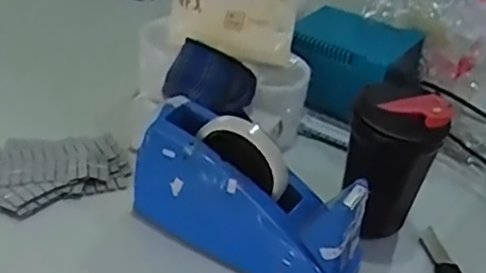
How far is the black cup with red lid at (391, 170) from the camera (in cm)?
56.9
